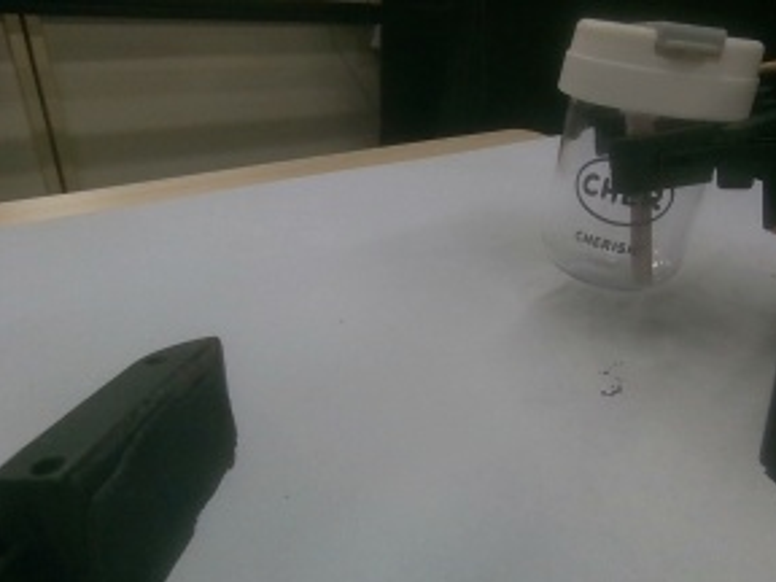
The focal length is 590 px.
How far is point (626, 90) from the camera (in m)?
0.24
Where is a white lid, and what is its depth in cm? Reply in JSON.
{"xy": [653, 68], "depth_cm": 23.0}
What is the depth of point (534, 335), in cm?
28.9
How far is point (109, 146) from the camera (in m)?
1.37
